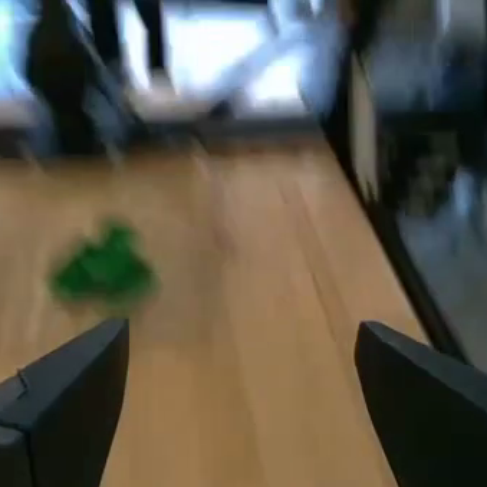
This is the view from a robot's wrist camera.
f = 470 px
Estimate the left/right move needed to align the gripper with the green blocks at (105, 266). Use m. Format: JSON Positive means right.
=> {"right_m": -0.113}
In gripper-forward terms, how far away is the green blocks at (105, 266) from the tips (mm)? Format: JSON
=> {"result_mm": 359}
